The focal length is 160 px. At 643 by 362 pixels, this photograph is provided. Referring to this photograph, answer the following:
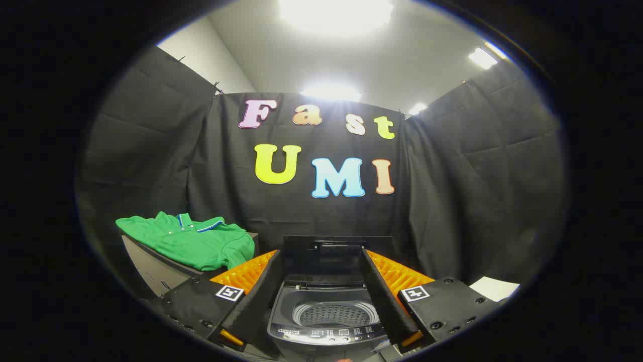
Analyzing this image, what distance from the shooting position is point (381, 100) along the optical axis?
262.8cm

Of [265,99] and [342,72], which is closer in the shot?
[265,99]

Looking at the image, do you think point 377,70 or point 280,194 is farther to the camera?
point 377,70

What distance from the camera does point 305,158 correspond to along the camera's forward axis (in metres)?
1.141

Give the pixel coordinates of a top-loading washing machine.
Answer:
(326, 329)

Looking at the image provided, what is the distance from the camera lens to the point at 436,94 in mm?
2009

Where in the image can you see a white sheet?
(495, 288)

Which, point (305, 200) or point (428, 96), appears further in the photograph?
point (428, 96)

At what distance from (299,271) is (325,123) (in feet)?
3.846

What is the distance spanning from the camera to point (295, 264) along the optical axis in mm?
482

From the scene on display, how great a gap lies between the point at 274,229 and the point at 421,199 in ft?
3.429

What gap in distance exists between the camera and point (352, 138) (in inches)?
48.12

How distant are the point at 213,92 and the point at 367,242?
5.446ft

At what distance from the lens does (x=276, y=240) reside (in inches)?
39.30

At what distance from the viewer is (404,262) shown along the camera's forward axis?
3.379ft

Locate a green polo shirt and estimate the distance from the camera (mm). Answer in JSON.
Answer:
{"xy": [194, 241], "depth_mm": 276}

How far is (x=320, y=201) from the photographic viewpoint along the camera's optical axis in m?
1.087

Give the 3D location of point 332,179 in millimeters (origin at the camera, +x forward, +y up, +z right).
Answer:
(1123, 64, 47)

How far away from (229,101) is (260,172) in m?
0.818

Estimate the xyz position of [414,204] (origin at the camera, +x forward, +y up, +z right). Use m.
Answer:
(1.046, -0.133, 0.626)
